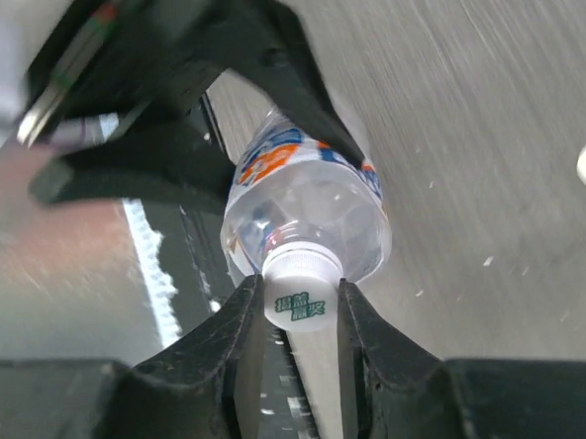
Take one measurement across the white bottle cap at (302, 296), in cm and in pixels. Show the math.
Actual size: about 3.2 cm
Edges: (302, 241), (302, 331)
Apparent size = 331 - 241 = 90 px
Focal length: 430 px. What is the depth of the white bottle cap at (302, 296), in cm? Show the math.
Distance from the camera = focal length * actual size / apparent size = 430 * 3.2 / 90 = 15.3 cm
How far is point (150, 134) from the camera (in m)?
0.192
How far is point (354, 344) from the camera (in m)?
0.087
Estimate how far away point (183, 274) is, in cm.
44.8
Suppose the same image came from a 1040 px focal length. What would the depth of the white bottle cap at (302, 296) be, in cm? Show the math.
Distance from the camera = focal length * actual size / apparent size = 1040 * 3.2 / 90 = 37.0 cm
